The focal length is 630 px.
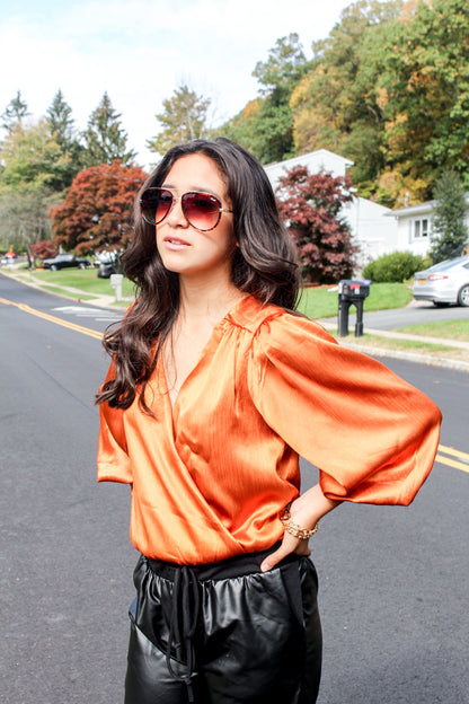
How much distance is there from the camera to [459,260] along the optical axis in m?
17.4

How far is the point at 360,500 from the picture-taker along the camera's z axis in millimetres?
1433

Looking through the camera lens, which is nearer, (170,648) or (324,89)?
(170,648)

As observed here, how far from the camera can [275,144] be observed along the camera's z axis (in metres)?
62.0

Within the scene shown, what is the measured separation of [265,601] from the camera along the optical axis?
1457 mm

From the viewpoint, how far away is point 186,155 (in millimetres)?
1640

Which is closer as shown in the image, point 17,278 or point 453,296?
point 453,296

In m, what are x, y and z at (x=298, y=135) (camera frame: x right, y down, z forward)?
(5.63, -19.07, 55.75)

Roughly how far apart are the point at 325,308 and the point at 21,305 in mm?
13985

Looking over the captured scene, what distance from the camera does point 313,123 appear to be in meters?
54.1

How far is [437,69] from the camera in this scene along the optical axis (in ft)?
123

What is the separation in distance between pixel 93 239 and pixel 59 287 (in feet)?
11.7

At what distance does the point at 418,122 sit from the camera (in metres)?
42.6

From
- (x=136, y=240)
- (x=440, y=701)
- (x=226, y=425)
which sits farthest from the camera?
(x=440, y=701)

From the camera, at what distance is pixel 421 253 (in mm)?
33594

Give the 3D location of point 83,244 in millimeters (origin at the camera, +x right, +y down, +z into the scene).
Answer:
(-8839, -6323, 37062)

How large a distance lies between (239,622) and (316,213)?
24.5 m

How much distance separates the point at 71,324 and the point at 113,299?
33.8 ft

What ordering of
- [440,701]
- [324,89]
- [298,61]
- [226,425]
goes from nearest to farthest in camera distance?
1. [226,425]
2. [440,701]
3. [324,89]
4. [298,61]

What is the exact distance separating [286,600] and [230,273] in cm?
82

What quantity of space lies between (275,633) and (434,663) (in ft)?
5.46

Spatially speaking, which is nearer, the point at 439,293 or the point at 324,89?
the point at 439,293

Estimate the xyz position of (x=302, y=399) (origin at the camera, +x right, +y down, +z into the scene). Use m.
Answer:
(0.15, 0.11, 1.42)
